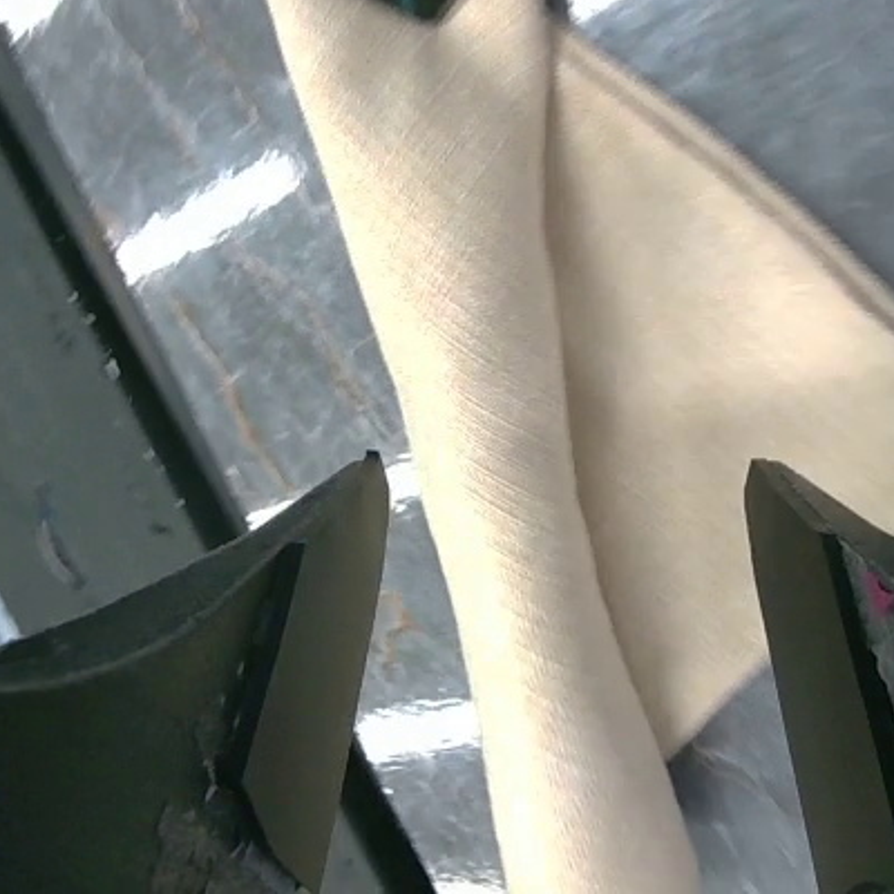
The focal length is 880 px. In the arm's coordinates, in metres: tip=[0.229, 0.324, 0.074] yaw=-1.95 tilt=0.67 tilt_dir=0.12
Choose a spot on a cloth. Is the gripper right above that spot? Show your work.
Cloth: at (613, 322)
Spot straight below the gripper: (664, 374)
Error right in the image ≈ -0.013 m
Error up in the image ≈ 0.011 m
Image right, in the arm's axes = (cos(yaw), sin(yaw)) = (cos(-1.95), sin(-1.95)) = (-0.370, -0.929)
Image up, in the arm's axes = (-sin(yaw), cos(yaw)) = (0.929, -0.370)
Move = error right * image right + error up * image up = -0.013 * (-0.370, -0.929) + 0.011 * (0.929, -0.370) = (0.015, 0.008) m
Target = tip + move = (0.229, 0.324) + (0.015, 0.008) = (0.244, 0.332) m
Distance to move = sqrt(0.015^2 + 0.008^2) = 0.017 m
Lined up (within 0.02 m)? 0.017 < 0.02, so yes
